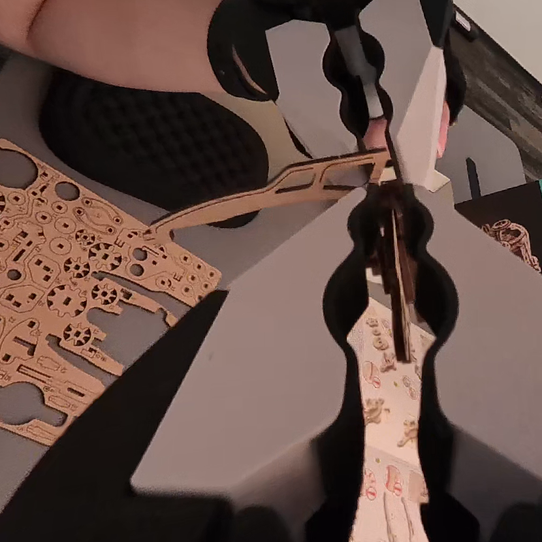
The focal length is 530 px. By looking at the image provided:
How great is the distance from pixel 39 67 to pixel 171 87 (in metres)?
0.124

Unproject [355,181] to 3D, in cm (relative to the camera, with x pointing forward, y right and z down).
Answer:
(15.4, 2.7, -2.7)

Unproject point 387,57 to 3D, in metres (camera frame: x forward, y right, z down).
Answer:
(0.180, 0.043, -0.078)

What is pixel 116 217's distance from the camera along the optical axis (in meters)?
0.439

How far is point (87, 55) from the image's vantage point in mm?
402

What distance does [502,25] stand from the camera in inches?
118.00

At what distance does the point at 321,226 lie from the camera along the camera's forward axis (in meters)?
0.113

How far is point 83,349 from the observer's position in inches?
15.45

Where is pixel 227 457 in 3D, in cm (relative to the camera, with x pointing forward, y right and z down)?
(7.3, -0.4, 2.3)

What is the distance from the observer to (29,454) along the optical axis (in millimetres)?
358

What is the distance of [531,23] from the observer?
2.954m

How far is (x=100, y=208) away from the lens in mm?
435

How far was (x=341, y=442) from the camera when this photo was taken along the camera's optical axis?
2.86 inches
